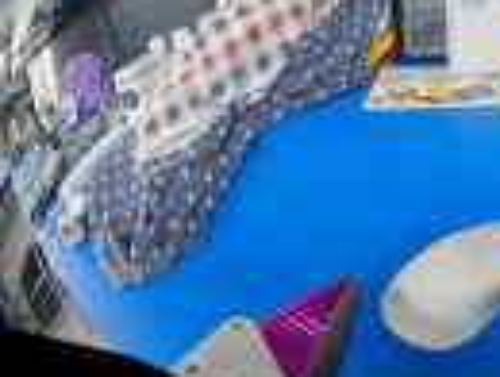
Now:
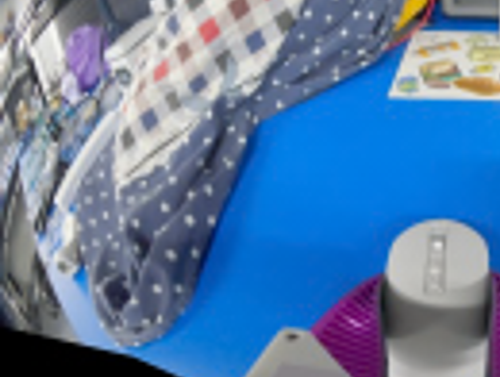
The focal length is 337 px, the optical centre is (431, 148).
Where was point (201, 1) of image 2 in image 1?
[225, 26]
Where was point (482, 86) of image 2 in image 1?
[434, 99]
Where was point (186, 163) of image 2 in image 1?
[204, 144]
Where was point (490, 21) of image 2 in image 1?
[441, 59]
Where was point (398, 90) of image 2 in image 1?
[369, 104]
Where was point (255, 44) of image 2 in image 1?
[263, 64]
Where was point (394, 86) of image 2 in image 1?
[366, 102]
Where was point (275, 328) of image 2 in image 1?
[271, 249]
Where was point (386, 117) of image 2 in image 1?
[359, 125]
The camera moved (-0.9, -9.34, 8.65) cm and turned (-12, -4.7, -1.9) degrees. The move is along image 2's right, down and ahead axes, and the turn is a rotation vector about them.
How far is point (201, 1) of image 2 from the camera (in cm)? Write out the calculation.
Same point in image 1: (225, 26)
Lens distortion: too large to triangulate
Estimated depth ≈ 23.8 cm
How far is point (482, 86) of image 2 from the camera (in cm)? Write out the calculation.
Same point in image 1: (434, 99)
Lens distortion: small
Corrected for the turn = (434, 99) rotated by (12, 4.7, 1.9) degrees = (466, 24)
Disparity in y = 24 - 86 = -62 px
Pixels from centre = 24 - 148 = -124 px
Depth = (focal length · move down - pixels from centre · move ahead) / disparity = (337 · (-9.34) - (-124) · 8.65) / (-62) = (-3147.58 - (-1072.6)) / (-62) = -2074.98 / (-62) = 33.5 cm
